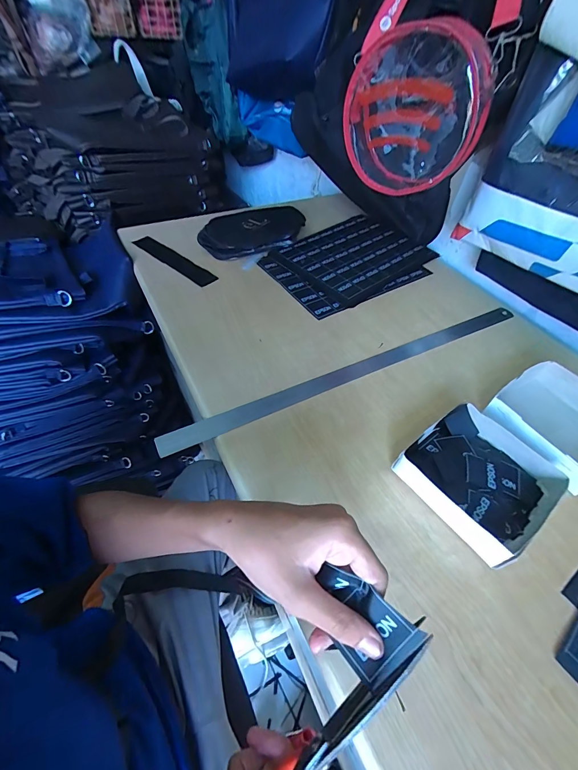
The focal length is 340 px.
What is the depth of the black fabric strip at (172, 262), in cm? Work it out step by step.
Edge pixels: (139, 238), (212, 283)
Actual span ≈ 16.3 cm
Span in the image = √((212 − 139)² + (283 − 238)²) = 86 px
Distance from the camera = focal length × actual span ÷ span in the image = 340 × 16.3 ÷ 86 = 64.4 cm
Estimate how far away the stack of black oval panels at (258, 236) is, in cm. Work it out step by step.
Edge pixels: (199, 243), (305, 220)
Actual span ≈ 22.7 cm
Span in the image = √((305 − 199)² + (243 − 220)²) = 108 px
Distance from the camera = focal length × actual span ÷ span in the image = 340 × 22.7 ÷ 108 = 71.5 cm
